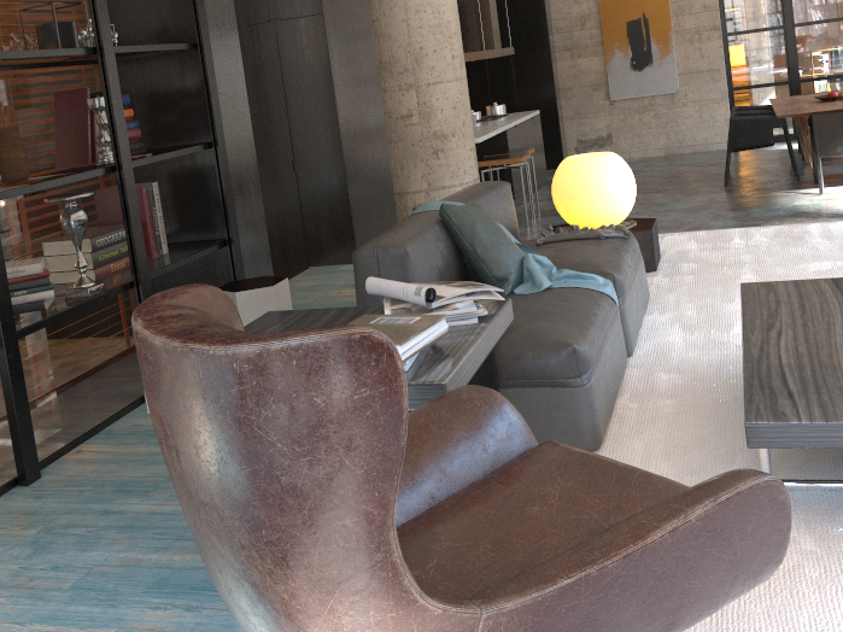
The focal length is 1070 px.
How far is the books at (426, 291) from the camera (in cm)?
317.2
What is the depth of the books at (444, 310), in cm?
310.6
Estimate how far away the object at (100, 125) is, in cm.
483.4
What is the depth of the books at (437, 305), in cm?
309.9
